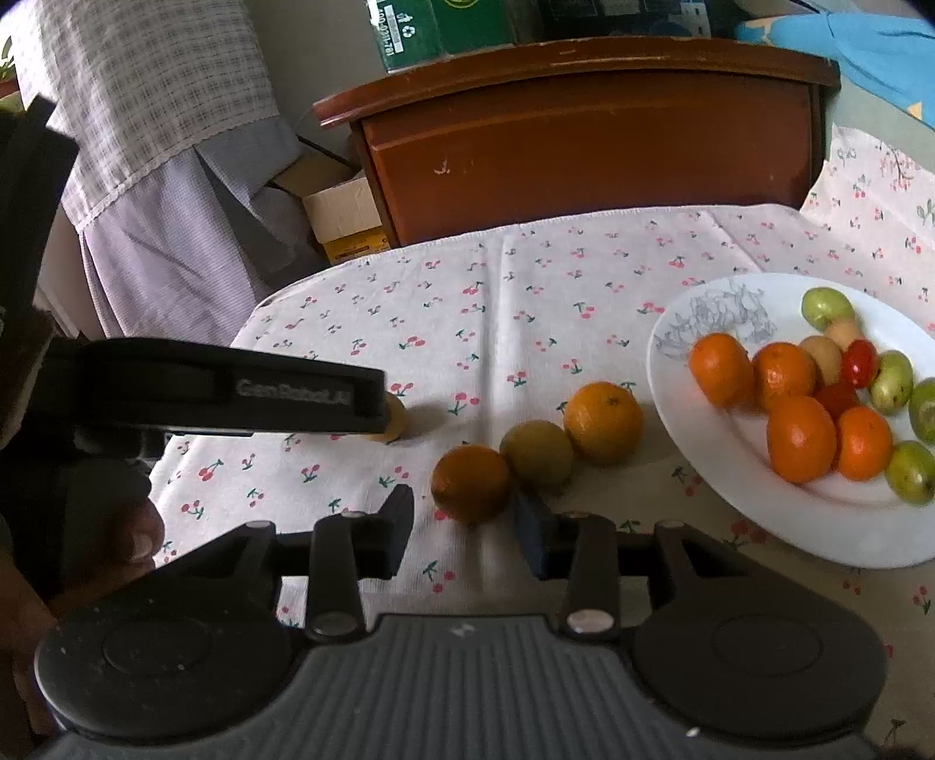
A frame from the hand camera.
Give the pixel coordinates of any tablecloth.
column 526, row 280
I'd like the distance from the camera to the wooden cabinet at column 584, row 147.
Roughly 12.7 inches
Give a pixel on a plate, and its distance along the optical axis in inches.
column 702, row 467, 5.6 inches
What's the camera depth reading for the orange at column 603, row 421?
Roughly 6.4 inches
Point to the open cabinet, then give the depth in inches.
Can't see any open cabinet
